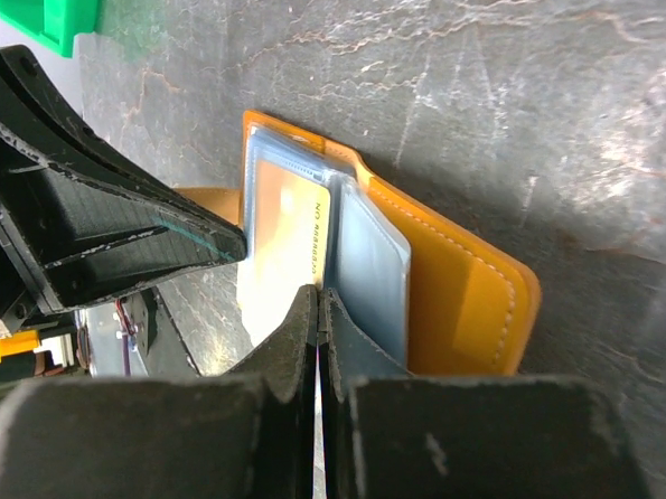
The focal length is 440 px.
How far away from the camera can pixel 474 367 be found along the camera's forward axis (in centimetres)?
10.0

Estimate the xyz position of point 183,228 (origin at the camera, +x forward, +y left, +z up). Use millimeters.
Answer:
(183, 63, 9)

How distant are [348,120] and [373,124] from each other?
0.01 metres

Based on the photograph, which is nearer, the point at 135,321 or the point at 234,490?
the point at 234,490

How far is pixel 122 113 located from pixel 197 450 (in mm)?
427

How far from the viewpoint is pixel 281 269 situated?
173 millimetres

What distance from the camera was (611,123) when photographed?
86 millimetres

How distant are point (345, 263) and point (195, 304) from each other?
0.660ft

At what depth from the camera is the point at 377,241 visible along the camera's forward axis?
0.12 metres

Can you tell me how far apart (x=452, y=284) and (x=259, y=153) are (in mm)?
105

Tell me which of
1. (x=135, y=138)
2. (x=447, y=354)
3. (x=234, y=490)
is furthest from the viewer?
(x=135, y=138)

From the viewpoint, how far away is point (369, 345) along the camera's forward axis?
0.09m

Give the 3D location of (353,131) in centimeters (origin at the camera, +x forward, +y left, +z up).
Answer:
(14.6, -0.7, 3.9)

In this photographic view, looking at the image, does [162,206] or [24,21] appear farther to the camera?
[24,21]

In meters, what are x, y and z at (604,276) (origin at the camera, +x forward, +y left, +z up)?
(0.092, -0.056, -0.006)

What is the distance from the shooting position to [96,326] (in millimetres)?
736

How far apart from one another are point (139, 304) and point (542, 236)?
0.38 metres

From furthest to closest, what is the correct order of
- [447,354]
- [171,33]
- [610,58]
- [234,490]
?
[171,33] > [447,354] > [610,58] > [234,490]

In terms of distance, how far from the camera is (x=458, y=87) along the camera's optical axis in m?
0.11

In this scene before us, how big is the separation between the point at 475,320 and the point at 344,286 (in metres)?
0.05

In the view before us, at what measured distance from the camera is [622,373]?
0.09m

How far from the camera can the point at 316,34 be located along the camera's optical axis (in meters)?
0.15

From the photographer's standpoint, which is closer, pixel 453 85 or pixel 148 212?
pixel 453 85
